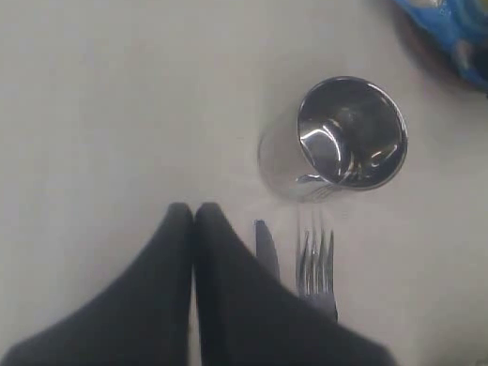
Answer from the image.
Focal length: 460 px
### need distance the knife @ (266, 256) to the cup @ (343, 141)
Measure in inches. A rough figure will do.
4

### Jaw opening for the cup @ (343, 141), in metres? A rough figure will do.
0.06

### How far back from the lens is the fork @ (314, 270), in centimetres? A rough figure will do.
32

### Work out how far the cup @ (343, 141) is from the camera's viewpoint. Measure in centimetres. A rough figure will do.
33

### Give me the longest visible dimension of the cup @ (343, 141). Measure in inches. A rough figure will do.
4

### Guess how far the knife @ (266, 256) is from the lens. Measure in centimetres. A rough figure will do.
32

